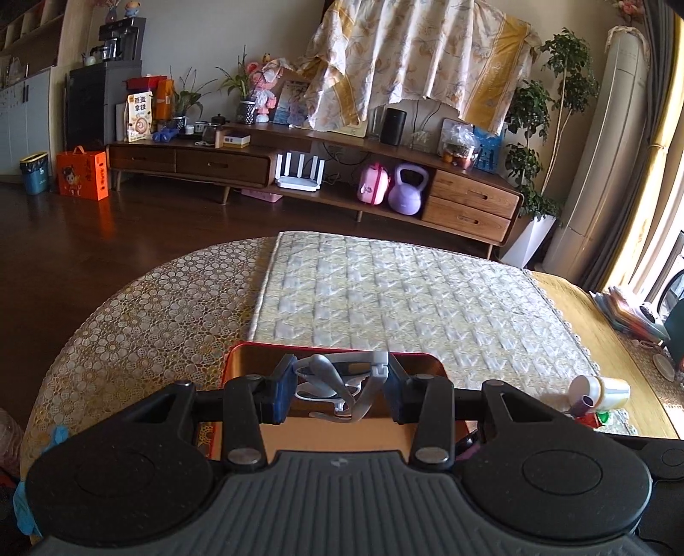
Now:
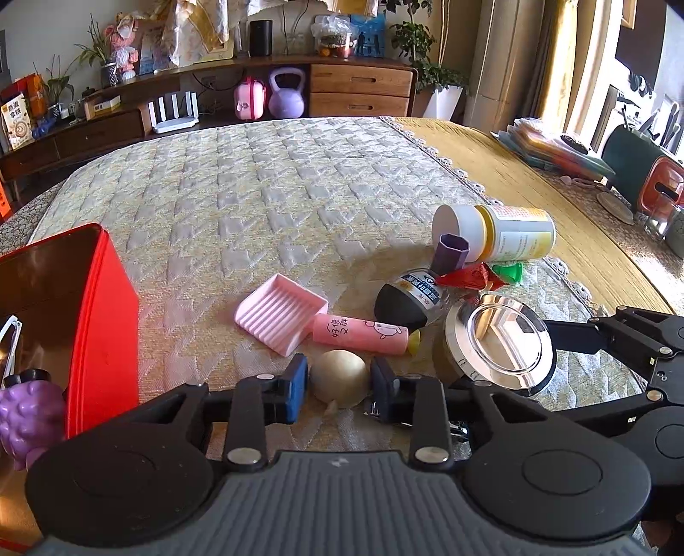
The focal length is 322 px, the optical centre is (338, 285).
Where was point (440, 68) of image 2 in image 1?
[542, 197]
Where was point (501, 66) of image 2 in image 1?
[593, 203]
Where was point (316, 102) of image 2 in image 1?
[432, 205]
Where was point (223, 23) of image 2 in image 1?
[365, 102]
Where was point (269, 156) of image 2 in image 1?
[464, 297]
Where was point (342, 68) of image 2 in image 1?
[461, 180]
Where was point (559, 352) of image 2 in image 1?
hidden
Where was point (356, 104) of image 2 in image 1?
[465, 216]
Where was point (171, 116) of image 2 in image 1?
[294, 174]
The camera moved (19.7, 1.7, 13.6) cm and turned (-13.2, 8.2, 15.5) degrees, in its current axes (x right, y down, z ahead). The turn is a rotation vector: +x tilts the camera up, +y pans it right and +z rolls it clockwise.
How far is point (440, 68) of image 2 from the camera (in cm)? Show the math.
Same point in image 1: (542, 197)
Lens distortion: too large to triangulate
Depth by eye ≈ 131.4 cm
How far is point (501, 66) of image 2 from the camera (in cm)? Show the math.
Same point in image 1: (593, 203)
Lens distortion: too large to triangulate
Depth by eye ≈ 122.4 cm
